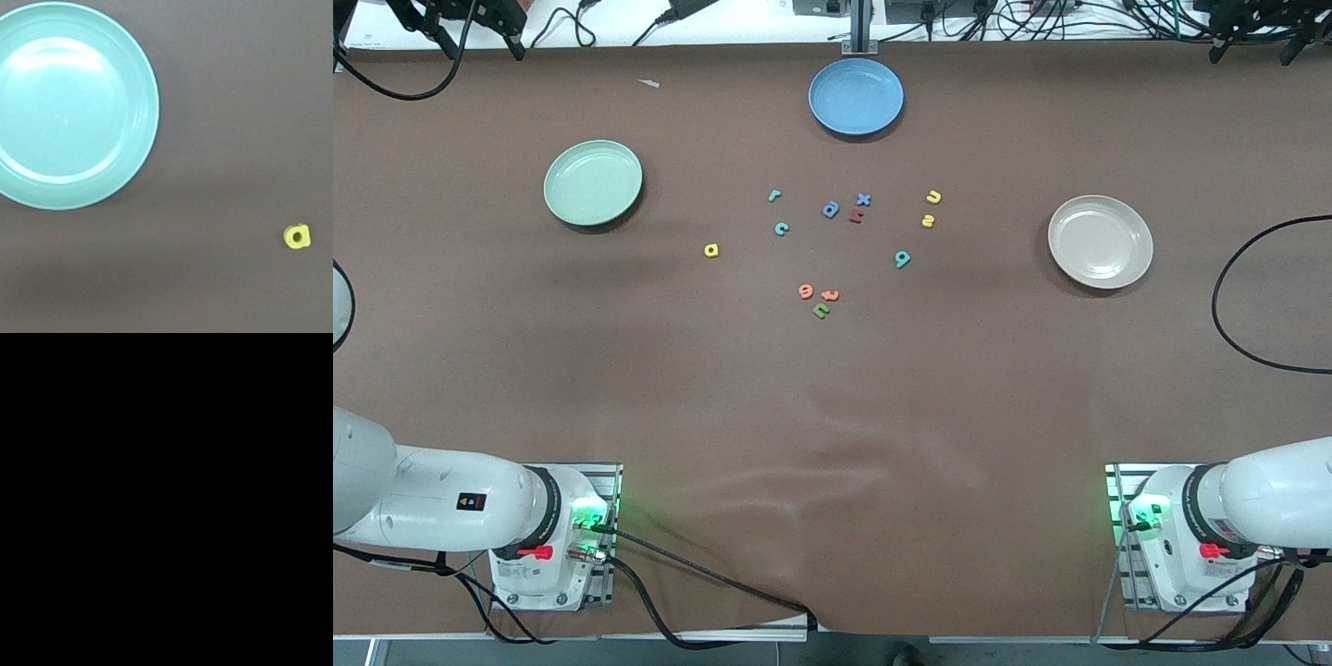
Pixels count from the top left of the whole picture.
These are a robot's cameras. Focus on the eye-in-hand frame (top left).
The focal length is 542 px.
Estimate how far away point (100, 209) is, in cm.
56.1
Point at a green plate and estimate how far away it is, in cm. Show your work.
Pixel: (56, 106)
Edges: (56, 2), (56, 209)
Size in pixels = 209 - 2 = 207 px
Real size ~ 19.7 cm
Distance from the camera = focal length * real size / size in pixels = 542 * 19.7 / 207 = 51.6 cm
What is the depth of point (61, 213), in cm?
56.1
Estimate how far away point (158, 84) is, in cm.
53.6
